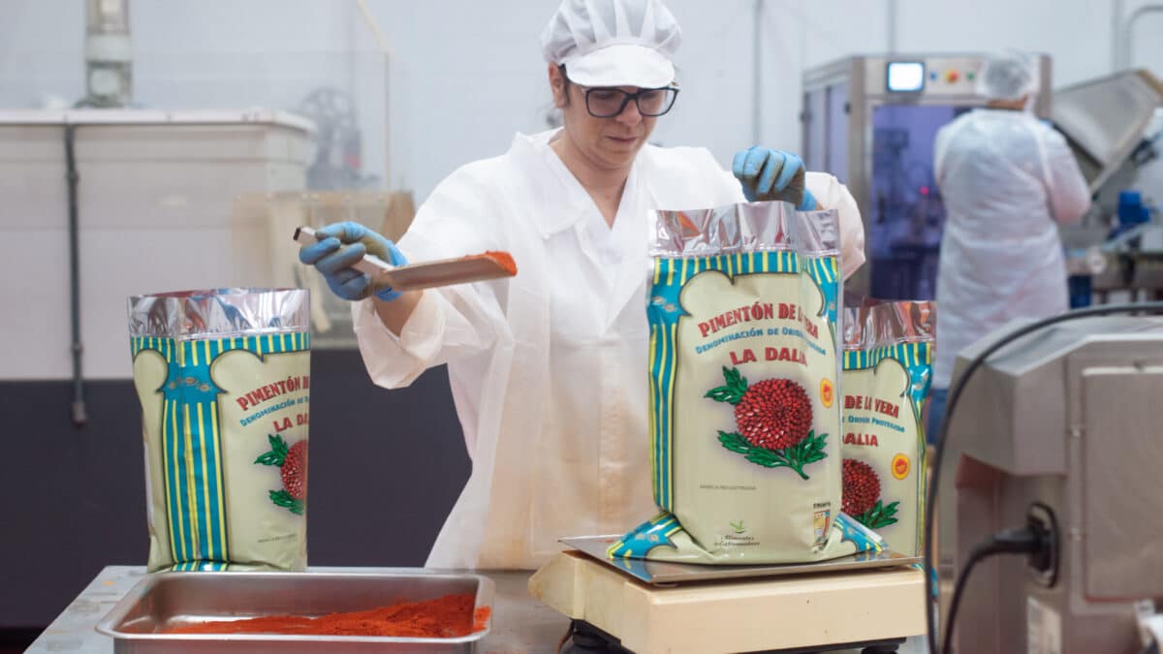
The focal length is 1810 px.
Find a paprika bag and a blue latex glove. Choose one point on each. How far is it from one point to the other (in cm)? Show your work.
Paprika bag: at (745, 391), depth ≈ 211.0 cm
Blue latex glove: at (348, 254), depth ≈ 232.5 cm
Offset in the image plane ≈ 51.9 cm
Depth offset = 232.5 - 211.0 = 21.5 cm
Straight-line distance = √(offset in the image plane² + depth offset²) = √(51.9² + 21.5²) = 56.2 cm
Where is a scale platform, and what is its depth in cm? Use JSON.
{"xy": [732, 602], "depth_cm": 204.2}
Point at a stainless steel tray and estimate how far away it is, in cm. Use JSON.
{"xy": [281, 598], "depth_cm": 226.9}
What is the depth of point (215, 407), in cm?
231.0
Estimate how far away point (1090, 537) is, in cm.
169.7
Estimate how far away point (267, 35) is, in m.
5.029
